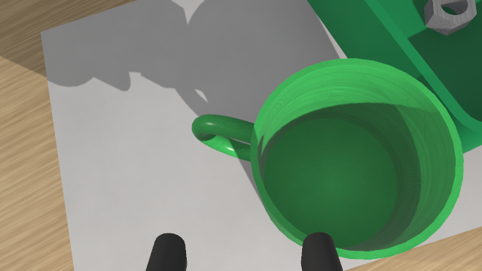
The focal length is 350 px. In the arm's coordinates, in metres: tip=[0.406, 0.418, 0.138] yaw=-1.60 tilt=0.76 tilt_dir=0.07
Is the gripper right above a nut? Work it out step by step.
Nut: pixel (446, 20)
Spot straight below the gripper: (257, 248)
Offset right in the image: about 0.123 m
Offset up in the image: about 0.139 m
Image right, in the arm's axes = (cos(yaw), sin(yaw)) = (cos(-1.60), sin(-1.60)) = (-0.029, -1.000)
Image up, in the arm's axes = (-sin(yaw), cos(yaw)) = (1.000, -0.029)
Move = offset right * image right + offset up * image up = 0.123 * (-0.029, -1.000) + 0.139 * (1.000, -0.029) = (0.135, -0.127) m
Target = tip + move = (0.406, 0.418) + (0.135, -0.127) = (0.541, 0.291) m
Distance to move = sqrt(0.135^2 + (-0.127)^2) = 0.185 m
Lined up (within 0.02 m)? 0.185 >= 0.02, so no
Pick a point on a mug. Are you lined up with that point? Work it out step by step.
Mug: pixel (349, 156)
Spot straight below the gripper: (257, 248)
Offset right in the image: about 0.056 m
Offset up in the image: about 0.054 m
Image right, in the arm's axes = (cos(yaw), sin(yaw)) = (cos(-1.60), sin(-1.60)) = (-0.029, -1.000)
Image up, in the arm's axes = (-sin(yaw), cos(yaw)) = (1.000, -0.029)
Move = offset right * image right + offset up * image up = 0.056 * (-0.029, -1.000) + 0.054 * (1.000, -0.029) = (0.052, -0.058) m
Target = tip + move = (0.406, 0.418) + (0.052, -0.058) = (0.458, 0.360) m
Distance to move = sqrt(0.052^2 + (-0.058)^2) = 0.078 m
Lined up (within 0.02 m)? 0.078 >= 0.02, so no
